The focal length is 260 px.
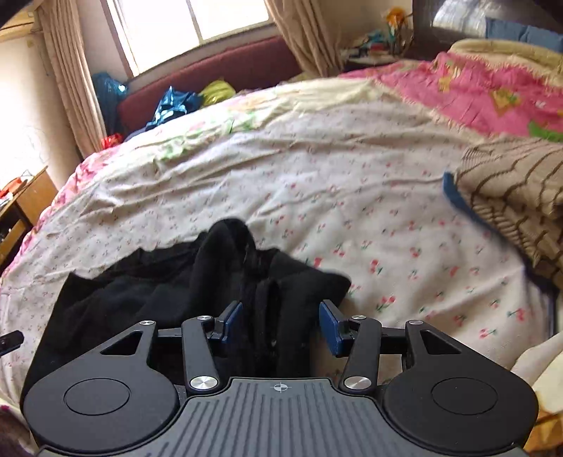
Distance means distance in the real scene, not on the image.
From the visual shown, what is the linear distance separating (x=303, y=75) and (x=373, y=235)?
192.9cm

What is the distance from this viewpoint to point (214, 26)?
167.2cm

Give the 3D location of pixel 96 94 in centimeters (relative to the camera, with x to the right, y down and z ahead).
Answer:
(-169.6, -136.1, 166.6)

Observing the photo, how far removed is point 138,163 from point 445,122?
777mm

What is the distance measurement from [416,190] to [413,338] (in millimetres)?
290

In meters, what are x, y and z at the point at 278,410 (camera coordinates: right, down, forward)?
(-0.001, 0.036, 0.049)

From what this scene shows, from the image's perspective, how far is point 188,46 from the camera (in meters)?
1.77

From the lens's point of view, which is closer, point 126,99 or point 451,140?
point 451,140

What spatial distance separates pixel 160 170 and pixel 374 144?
19.68 inches

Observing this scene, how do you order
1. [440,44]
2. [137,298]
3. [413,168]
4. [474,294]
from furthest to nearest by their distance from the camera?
[440,44] → [413,168] → [137,298] → [474,294]

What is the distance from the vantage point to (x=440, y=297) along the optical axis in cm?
19.1

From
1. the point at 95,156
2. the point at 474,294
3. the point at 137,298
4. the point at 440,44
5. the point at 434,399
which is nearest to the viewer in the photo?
the point at 434,399

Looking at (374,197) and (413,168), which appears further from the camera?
(413,168)

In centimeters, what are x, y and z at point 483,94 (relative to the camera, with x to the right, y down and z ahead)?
(42.5, -31.4, 36.4)

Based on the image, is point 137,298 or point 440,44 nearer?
point 137,298

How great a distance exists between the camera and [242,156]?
508 millimetres

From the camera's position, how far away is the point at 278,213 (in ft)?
1.11

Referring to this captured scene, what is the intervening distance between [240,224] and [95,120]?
2407mm

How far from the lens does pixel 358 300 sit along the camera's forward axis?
0.22 meters

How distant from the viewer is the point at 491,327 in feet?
0.49

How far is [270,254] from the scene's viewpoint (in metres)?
0.25

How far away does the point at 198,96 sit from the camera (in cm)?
171.6

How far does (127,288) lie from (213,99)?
1839 mm
